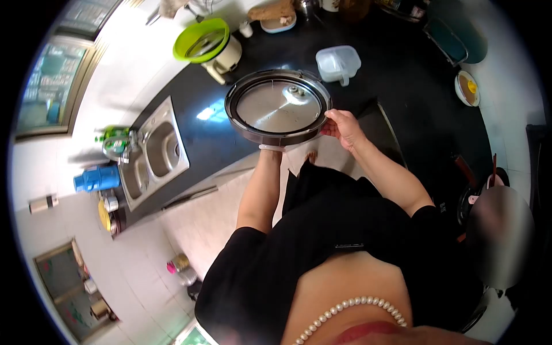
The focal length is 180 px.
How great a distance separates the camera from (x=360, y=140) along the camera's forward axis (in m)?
0.34

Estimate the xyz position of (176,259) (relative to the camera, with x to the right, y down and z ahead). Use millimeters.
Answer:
(-1185, 942, 1562)

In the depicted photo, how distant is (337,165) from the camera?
4.127ft

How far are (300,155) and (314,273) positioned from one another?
1162 millimetres

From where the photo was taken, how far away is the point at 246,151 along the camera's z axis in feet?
2.06

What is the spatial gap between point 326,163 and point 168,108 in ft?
3.54

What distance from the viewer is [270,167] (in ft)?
1.40

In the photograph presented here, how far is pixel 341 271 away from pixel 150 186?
3.207 feet

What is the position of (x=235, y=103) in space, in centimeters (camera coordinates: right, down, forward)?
(-12.0, -18.2, 41.2)

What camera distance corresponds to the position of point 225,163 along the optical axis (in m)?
0.66

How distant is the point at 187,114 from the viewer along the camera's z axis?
26.10 inches

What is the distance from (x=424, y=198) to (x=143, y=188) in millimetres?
1408

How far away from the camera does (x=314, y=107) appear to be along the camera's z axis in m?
0.44

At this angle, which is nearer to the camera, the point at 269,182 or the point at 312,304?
the point at 312,304

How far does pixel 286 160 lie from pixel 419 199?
1.09 metres

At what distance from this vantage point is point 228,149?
2.092ft

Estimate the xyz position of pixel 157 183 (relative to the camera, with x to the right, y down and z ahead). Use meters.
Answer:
(-0.638, 0.043, 0.741)

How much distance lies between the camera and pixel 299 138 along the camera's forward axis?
39.0 centimetres

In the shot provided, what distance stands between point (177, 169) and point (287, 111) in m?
0.59
